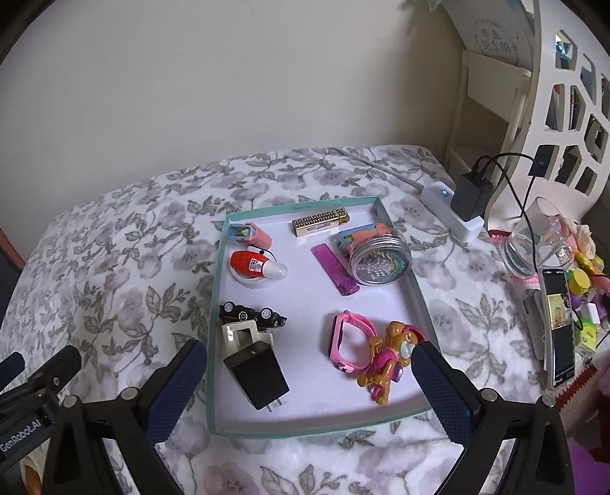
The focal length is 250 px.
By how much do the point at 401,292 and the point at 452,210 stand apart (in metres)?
0.166

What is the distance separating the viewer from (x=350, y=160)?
0.482 metres

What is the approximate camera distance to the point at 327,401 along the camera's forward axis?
20.3 centimetres

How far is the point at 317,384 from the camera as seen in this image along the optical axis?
21.5 cm

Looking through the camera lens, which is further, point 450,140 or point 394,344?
point 450,140

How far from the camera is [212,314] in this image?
246 mm

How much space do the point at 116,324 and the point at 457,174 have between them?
0.748 meters

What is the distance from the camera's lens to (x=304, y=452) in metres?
0.169

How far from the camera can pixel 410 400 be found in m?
0.192

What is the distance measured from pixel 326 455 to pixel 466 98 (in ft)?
2.318

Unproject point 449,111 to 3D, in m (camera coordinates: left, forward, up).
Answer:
(-0.350, 0.465, 0.344)

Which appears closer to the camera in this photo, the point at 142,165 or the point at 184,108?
the point at 184,108

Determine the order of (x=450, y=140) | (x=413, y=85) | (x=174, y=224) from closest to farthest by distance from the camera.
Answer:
(x=174, y=224)
(x=413, y=85)
(x=450, y=140)

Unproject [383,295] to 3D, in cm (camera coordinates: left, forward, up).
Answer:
(-9.2, 27.5, -5.5)

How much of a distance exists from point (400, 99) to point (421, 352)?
563 mm

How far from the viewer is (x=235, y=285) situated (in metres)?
0.302

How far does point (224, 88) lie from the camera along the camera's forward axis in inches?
17.20

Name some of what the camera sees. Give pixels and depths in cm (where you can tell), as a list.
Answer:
- phone (560, 328)
- clear glass (537, 243)
- shallow tray (216, 308): 26.1 cm
- white power strip (449, 211): 33.1 cm
- white blanket (114, 267): 34.9 cm
- black charger (472, 195): 27.8 cm
